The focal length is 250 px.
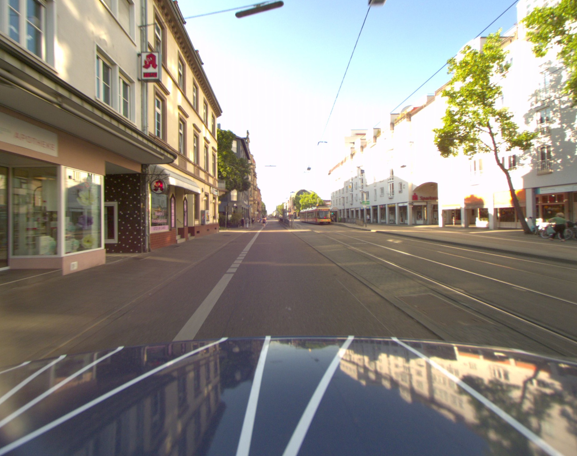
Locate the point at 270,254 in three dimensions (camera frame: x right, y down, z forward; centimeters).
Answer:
(-84, 106, 1022)

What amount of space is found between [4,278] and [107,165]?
3.79 m

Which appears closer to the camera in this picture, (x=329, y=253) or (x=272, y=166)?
(x=329, y=253)

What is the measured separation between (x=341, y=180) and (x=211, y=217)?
183 feet

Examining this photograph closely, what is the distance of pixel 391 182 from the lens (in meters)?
42.1

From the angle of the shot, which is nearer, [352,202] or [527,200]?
[527,200]

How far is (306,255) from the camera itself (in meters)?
10.8

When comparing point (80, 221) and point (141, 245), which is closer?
point (80, 221)

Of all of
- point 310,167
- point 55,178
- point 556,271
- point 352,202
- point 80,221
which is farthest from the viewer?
point 352,202

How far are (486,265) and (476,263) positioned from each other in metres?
0.35

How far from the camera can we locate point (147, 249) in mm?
9423

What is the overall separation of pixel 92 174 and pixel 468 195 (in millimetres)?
31670

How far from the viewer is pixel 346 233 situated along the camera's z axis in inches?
992

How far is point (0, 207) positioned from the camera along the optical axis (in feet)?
17.4

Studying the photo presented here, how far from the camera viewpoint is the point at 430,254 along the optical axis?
11.7 m

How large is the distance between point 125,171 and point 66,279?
13.3 ft

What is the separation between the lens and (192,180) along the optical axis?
1547cm

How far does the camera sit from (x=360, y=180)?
55.9 meters

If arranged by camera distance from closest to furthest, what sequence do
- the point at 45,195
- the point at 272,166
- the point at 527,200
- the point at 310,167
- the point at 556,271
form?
the point at 45,195, the point at 556,271, the point at 310,167, the point at 527,200, the point at 272,166

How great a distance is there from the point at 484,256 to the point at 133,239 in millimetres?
14179

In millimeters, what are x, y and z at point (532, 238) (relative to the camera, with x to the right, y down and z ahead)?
(16724, 625, 18669)

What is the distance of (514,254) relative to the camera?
35.8 ft

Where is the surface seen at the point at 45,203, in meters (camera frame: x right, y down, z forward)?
(-6.67, -0.67, 6.12)
